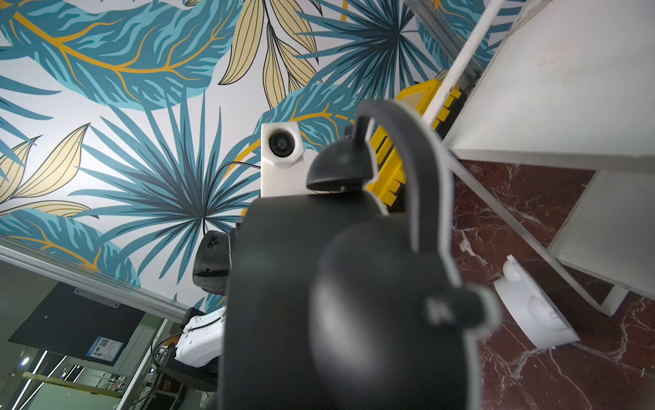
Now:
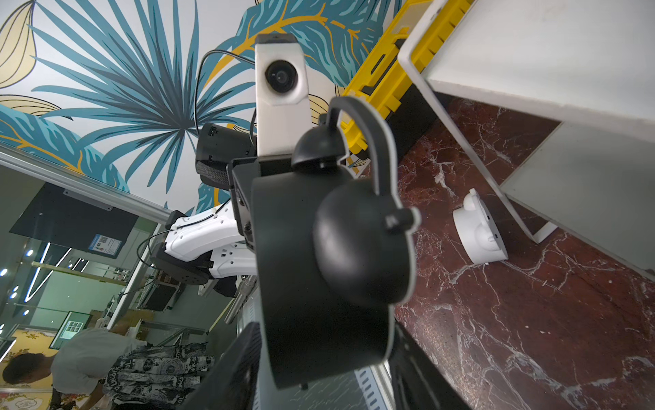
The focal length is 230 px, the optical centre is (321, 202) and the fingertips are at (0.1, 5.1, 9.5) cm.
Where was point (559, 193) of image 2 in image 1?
[623, 253]
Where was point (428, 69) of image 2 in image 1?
[450, 138]
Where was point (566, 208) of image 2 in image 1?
[636, 270]
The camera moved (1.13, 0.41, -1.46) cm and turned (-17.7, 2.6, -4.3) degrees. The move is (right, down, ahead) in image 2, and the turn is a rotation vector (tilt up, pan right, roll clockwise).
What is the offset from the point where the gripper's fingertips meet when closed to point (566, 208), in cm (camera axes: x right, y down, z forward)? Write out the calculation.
Match in image 1: (636, 270)
Lens distortion: small, but non-square pixels can throw off triangulation
Depth by eye ≈ 20.8 cm
Right of the camera = (x − centre x) × depth ÷ focal length = (566 − 321) × 20.8 ÷ 230 = 22.2 cm
Down from the camera = (y − centre y) × depth ÷ focal length = (208 − 202) × 20.8 ÷ 230 = 0.5 cm
From the fingertips = (right, down, depth) − fingertips = (22.2, 0.5, 20.8) − (0.1, 5.1, 9.5) = (22.1, -4.6, 11.3) cm
Between the fingers? no
